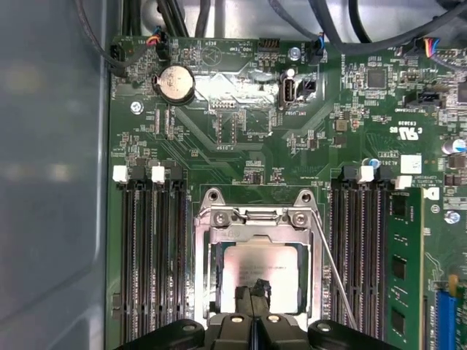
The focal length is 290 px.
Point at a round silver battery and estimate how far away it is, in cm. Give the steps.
Location: (176, 83)
Edge pixels: (152, 85), (195, 85)
Size in the image = 195 - 152 = 43 px
Actual size ≈ 2.4 cm
Distance = focal length × actual size / size in the image = 290 × 2.4 / 43 = 16.2 cm
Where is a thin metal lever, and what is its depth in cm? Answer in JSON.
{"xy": [336, 277], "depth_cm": 17.4}
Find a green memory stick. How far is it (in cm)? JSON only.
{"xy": [403, 270], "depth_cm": 15.6}
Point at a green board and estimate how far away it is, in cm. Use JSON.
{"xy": [241, 149], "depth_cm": 17.5}
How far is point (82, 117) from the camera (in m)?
0.144
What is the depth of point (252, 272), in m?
0.167
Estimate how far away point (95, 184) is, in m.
0.161
